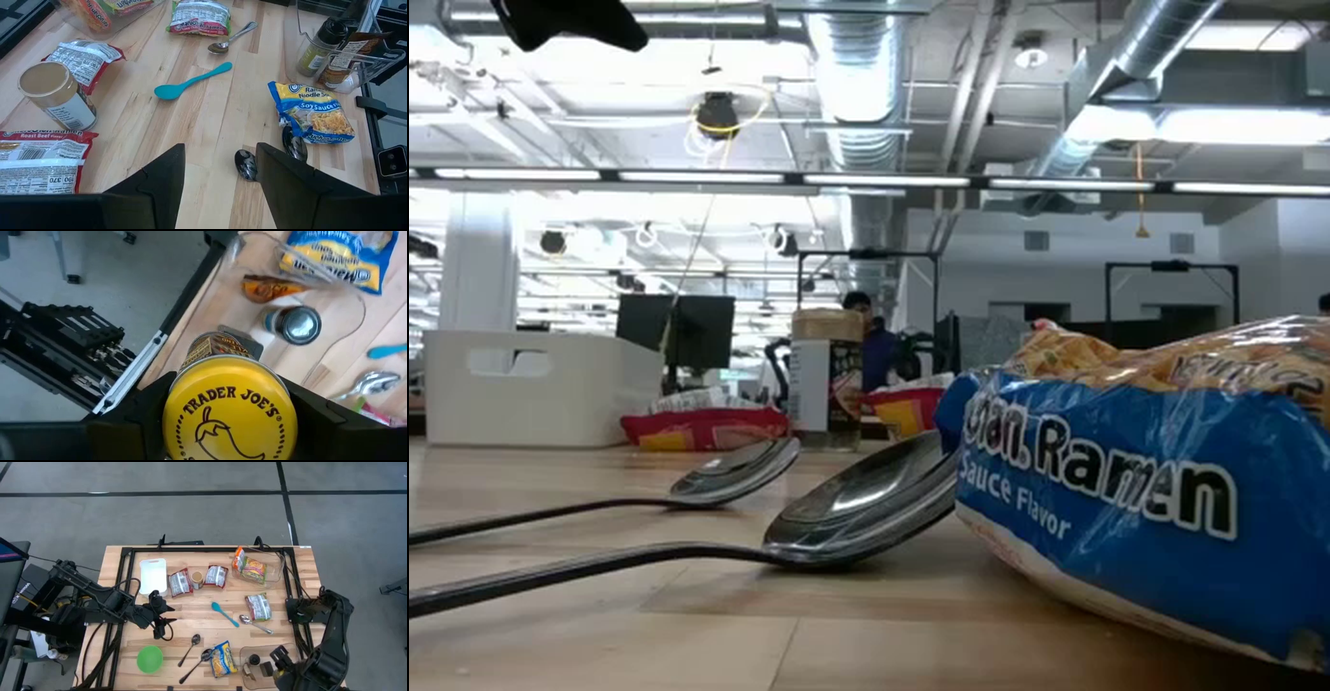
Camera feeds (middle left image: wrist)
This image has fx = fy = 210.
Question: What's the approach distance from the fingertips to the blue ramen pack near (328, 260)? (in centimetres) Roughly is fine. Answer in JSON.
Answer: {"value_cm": 20}

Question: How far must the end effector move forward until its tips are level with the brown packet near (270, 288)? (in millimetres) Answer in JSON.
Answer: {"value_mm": 167}

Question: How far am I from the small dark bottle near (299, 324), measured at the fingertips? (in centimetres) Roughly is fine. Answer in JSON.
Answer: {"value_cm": 15}

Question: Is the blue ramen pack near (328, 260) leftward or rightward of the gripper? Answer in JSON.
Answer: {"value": "right"}

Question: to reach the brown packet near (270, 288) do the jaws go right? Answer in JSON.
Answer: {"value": true}

